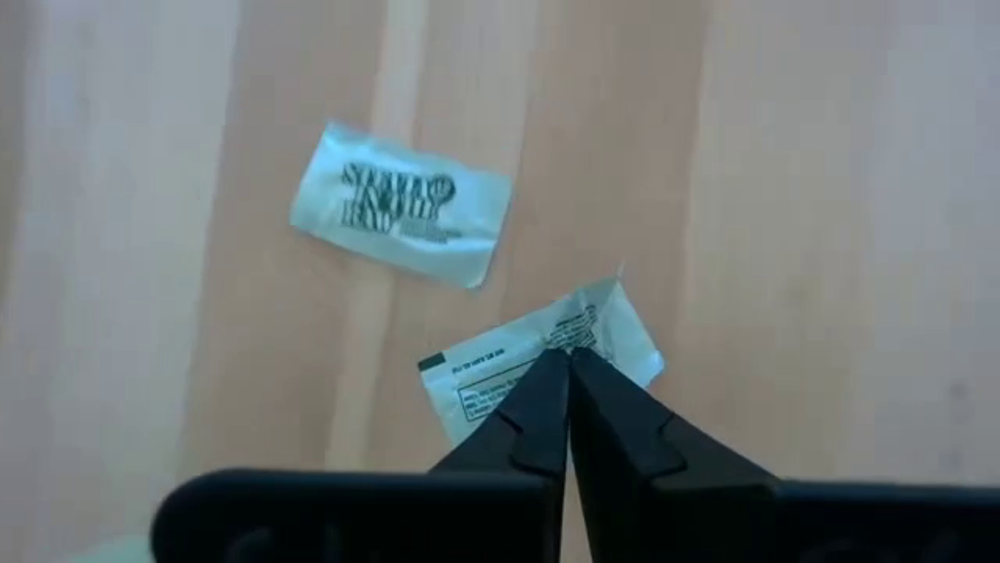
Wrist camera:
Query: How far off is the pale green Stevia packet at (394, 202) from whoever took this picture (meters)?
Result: 0.147
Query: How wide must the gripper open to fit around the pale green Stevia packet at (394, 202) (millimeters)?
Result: 33
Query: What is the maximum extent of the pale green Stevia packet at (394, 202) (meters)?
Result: 0.061
